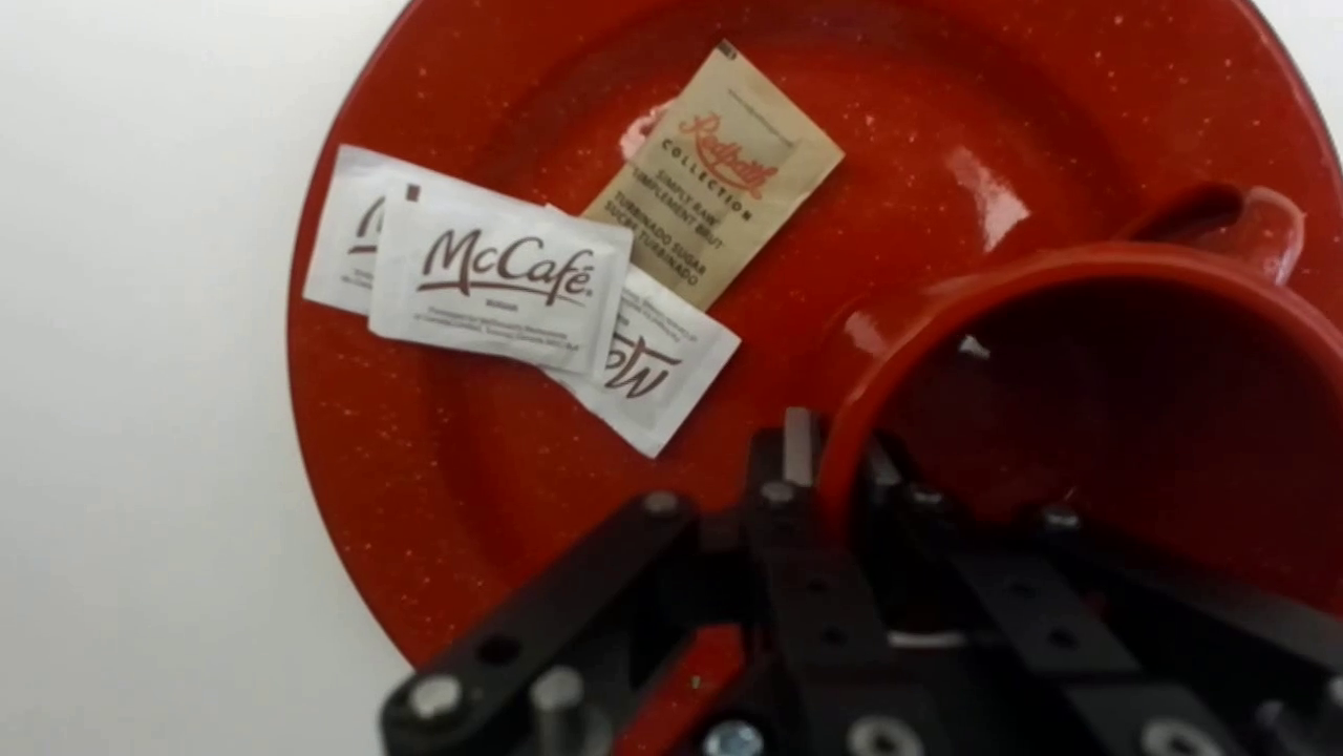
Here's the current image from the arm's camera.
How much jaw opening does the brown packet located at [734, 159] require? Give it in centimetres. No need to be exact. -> I'd put it at 6 centimetres.
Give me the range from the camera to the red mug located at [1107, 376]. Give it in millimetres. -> It's 204 millimetres away.
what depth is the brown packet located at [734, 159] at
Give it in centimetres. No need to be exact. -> Close to 20 centimetres.
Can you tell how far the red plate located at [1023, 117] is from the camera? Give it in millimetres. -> 195 millimetres.
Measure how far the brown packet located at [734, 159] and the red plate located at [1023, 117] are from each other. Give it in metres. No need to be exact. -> Approximately 0.07 metres.
